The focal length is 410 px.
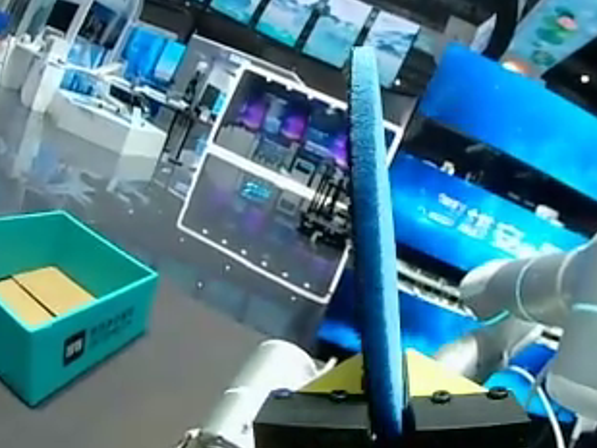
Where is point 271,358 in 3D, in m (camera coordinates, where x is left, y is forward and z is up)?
(0.043, 0.530, -0.178)

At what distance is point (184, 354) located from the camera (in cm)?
81.6

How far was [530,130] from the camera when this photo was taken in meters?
1.985

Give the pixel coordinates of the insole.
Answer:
(375, 246)

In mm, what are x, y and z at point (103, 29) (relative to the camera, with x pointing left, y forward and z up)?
(3121, 5160, 2737)

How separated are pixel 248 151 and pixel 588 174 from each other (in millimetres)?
5091

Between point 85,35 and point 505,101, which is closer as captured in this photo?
point 505,101

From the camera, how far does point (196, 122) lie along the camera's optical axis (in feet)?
21.194

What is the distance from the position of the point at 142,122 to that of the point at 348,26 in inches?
147.06

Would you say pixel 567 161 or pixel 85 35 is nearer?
pixel 567 161

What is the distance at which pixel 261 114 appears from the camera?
6348mm

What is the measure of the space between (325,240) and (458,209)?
11.688ft

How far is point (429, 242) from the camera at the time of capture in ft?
7.410

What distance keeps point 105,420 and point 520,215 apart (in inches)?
89.93

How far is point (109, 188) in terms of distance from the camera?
4.136 meters

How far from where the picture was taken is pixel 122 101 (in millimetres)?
5348

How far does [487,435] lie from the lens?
7.0cm

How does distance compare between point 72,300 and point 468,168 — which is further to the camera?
point 468,168
